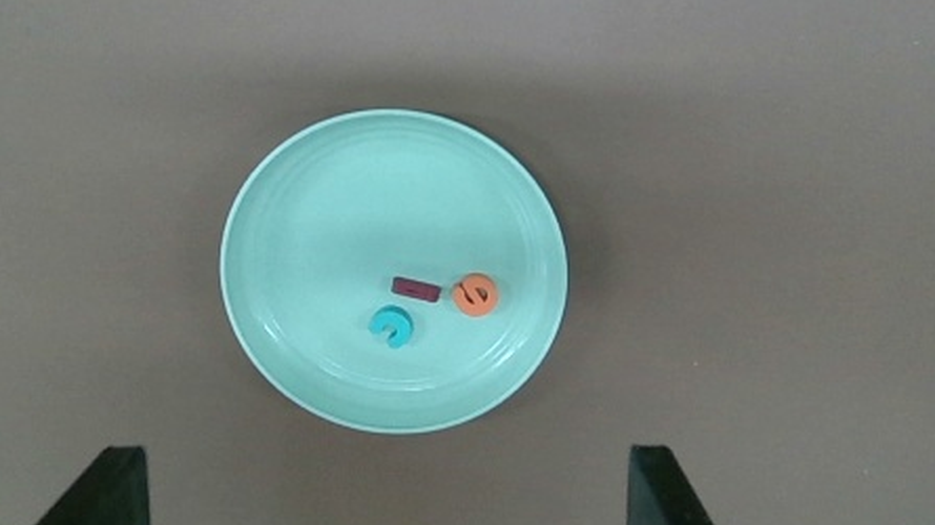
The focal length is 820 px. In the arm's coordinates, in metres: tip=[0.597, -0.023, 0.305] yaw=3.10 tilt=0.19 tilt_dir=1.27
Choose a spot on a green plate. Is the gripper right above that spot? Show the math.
Green plate: pixel (372, 198)
Going straight down, the gripper lands at: (447, 127)
Offset right in the picture: about -0.045 m
Offset up in the picture: about -0.046 m
Picture right, in the arm's axes = (cos(yaw), sin(yaw)) = (cos(3.10), sin(3.10)) = (-0.999, 0.042)
Picture up, in the arm's axes = (-sin(yaw), cos(yaw)) = (-0.042, -0.999)
Move = offset right * picture right + offset up * picture up = -0.045 * (-0.999, 0.042) + (-0.046) * (-0.042, -0.999) = (0.047, 0.044) m
Goal = tip + move = (0.597, -0.023) + (0.047, 0.044) = (0.644, 0.021) m
Length of the move = sqrt(0.047^2 + 0.044^2) = 0.064 m
Lined up (within 0.02 m)? 0.064 >= 0.02, so no
